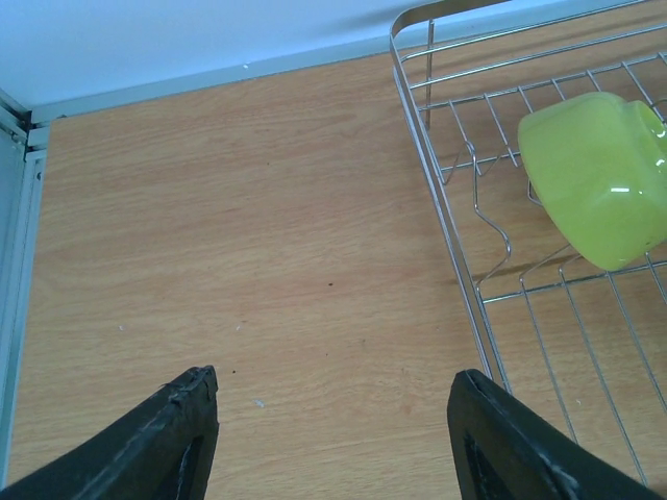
Input: Would the dish rack located at column 566, row 332 mostly fit inside a crop of the image's left half?
a: no b: yes
Output: a
Input: In photo terms, if a rope tied to the dish rack located at column 566, row 332 is pulled leftwards, does the dish rack located at column 566, row 332 move away from the centre or toward the centre?
a: away from the centre b: toward the centre
Output: b
